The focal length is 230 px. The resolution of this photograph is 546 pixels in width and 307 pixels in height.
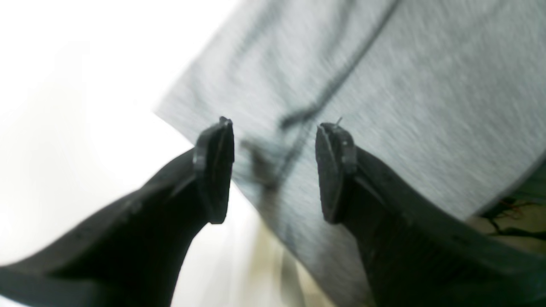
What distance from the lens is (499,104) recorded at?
16.8 centimetres

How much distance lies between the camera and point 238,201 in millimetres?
191

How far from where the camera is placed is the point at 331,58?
0.169 meters

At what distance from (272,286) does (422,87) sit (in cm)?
19.5

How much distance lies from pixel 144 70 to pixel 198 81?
0.053 metres

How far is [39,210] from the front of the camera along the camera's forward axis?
0.669 ft

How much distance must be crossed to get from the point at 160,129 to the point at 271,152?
0.100 m

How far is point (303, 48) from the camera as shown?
0.170 metres

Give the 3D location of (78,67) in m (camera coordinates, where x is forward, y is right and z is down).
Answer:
(0.203, -0.177, -0.079)

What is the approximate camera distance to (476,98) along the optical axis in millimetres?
171

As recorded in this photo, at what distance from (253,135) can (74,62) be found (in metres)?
0.178

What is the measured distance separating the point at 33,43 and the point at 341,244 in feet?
1.069

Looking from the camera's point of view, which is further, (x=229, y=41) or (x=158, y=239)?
(x=229, y=41)

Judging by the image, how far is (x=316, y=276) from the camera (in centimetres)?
18.5

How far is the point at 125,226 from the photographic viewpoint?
2.21 inches

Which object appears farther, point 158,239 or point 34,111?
point 34,111

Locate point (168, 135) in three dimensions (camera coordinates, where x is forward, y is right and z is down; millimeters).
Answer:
(197, -93, -17)

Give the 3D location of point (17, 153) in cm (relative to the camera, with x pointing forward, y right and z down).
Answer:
(20.6, -23.7, -0.2)

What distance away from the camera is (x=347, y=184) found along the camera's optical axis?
77 mm

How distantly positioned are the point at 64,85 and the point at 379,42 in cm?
26.8
